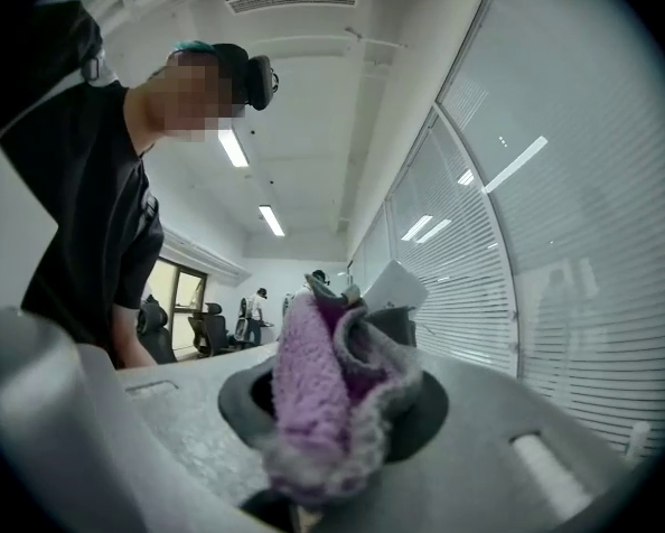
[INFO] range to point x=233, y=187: 10 feet
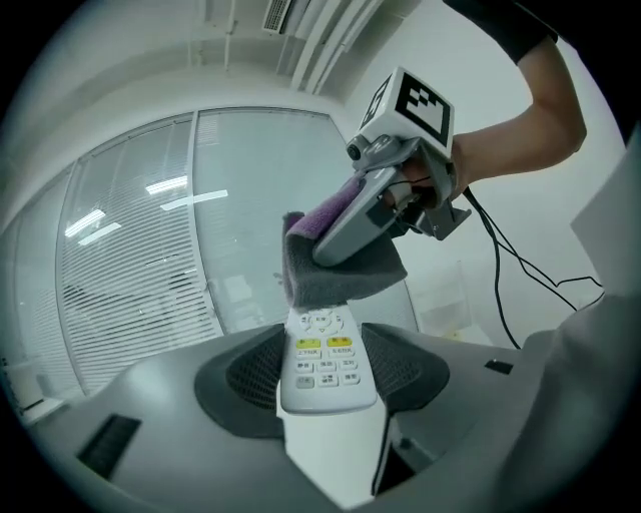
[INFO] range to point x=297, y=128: 3 feet
